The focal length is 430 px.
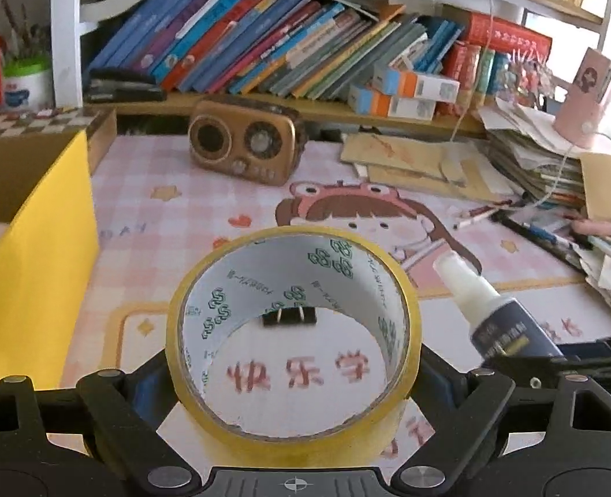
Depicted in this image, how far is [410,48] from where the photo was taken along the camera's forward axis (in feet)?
2.20

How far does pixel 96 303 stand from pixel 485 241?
40.5cm

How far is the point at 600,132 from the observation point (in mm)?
551

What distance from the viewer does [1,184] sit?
29.7 cm

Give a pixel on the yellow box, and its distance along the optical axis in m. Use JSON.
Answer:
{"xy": [25, 252], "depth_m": 0.197}

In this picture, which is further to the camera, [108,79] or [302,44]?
[302,44]

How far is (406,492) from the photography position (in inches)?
2.25

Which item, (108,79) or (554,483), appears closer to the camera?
(554,483)

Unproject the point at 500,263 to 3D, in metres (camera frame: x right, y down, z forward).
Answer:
(0.209, 0.017, 0.431)

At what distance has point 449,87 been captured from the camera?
0.67 m

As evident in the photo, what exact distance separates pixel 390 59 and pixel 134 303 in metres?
0.58

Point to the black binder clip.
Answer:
(288, 317)

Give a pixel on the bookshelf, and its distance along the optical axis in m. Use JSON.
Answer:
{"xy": [296, 39], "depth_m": 0.633}

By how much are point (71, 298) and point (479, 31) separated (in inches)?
30.52

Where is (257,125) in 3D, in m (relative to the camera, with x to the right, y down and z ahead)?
(-0.053, -0.137, 0.465)

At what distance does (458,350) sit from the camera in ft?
1.05

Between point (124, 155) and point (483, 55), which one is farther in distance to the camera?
point (483, 55)

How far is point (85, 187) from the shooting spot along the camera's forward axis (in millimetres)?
310

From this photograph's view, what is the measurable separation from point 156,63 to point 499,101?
0.59 meters

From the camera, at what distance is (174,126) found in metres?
0.63
